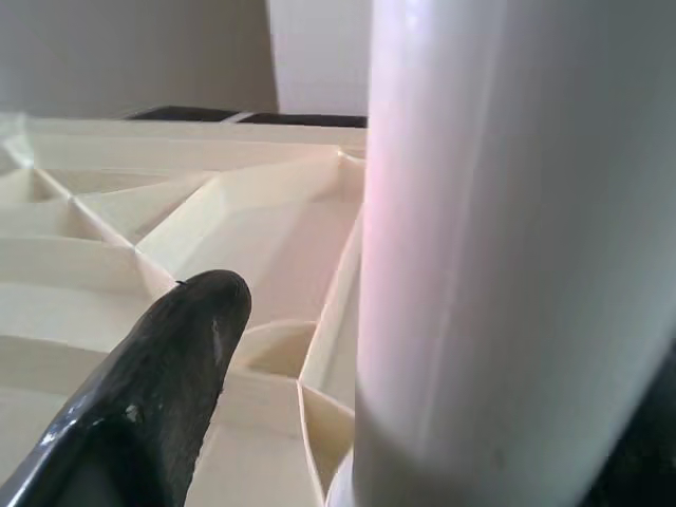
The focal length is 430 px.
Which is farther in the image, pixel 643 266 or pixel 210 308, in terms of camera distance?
pixel 210 308

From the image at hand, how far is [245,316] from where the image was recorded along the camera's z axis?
0.306ft

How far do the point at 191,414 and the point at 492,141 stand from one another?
0.059 metres

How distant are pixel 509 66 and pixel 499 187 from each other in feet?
0.039

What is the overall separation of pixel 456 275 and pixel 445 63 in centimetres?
2.4

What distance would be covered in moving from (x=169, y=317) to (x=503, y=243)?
0.053 m

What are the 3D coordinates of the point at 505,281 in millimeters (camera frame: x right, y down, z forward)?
(20, 4, 50)

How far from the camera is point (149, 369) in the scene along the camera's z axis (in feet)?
0.205

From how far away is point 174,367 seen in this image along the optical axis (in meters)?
0.066

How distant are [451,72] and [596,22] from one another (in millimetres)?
13

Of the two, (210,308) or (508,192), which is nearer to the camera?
(508,192)

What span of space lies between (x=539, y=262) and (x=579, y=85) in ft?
0.062

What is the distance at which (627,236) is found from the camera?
4.8cm

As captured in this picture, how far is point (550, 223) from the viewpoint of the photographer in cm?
4.6

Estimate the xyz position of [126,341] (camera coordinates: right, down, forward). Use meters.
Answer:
(-0.034, 0.015, 0.067)

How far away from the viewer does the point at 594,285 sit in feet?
0.165

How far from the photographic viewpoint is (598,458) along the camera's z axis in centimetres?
5.9

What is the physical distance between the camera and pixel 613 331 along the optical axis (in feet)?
0.176

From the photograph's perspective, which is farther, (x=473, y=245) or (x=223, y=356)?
(x=223, y=356)

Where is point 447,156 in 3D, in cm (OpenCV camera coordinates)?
(1.2, -1.0, 4.6)

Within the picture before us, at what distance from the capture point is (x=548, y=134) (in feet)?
0.140
